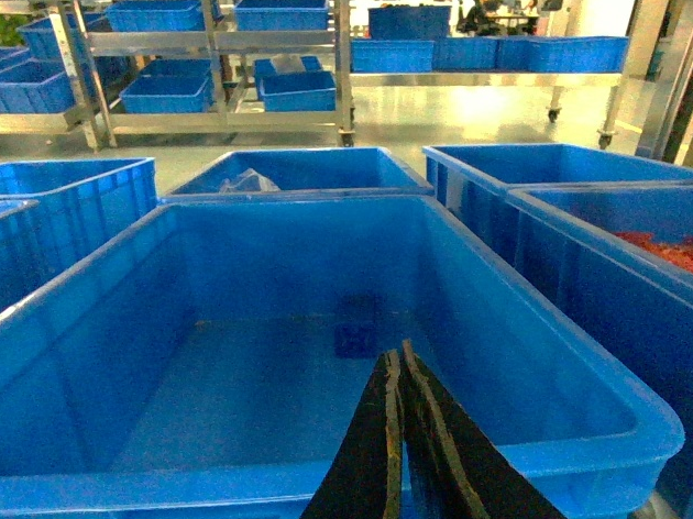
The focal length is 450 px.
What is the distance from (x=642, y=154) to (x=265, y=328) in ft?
2.644

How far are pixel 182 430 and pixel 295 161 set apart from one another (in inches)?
26.89

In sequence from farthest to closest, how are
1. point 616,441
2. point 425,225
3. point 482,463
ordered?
point 425,225 → point 616,441 → point 482,463

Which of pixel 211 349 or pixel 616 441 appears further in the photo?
pixel 211 349

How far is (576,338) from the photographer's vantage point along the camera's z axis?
21.8 cm

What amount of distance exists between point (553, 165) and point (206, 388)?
90.7 centimetres

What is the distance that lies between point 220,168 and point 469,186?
1.468 ft

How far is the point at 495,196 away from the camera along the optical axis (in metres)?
0.578

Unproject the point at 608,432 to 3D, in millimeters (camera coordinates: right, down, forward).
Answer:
(112, 74, 184)

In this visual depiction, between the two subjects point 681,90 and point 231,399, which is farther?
point 681,90

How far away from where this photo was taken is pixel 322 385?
0.449 meters

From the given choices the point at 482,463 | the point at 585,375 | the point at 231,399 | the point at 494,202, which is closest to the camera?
the point at 482,463

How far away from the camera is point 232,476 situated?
0.141 m

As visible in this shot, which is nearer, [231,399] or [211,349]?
[231,399]

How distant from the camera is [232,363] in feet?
1.599

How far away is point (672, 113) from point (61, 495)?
100.2 cm

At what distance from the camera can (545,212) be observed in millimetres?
443

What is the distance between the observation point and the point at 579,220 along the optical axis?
404mm

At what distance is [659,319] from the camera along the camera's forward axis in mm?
297

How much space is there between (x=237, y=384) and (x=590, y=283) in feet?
1.143

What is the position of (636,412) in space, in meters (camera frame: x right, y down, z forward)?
(0.111, 0.059, 0.166)

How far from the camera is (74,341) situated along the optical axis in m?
0.310

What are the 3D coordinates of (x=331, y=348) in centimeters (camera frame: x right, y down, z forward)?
(-1.7, 10.1, 50.7)
